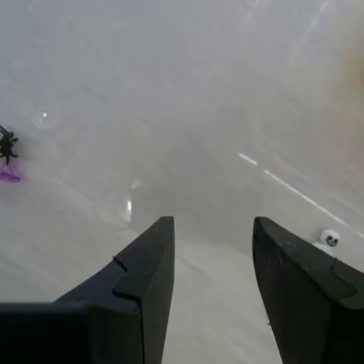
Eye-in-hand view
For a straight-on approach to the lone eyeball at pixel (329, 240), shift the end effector 94 millimetres right and 73 millimetres down.
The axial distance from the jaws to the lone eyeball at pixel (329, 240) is 121 millimetres.
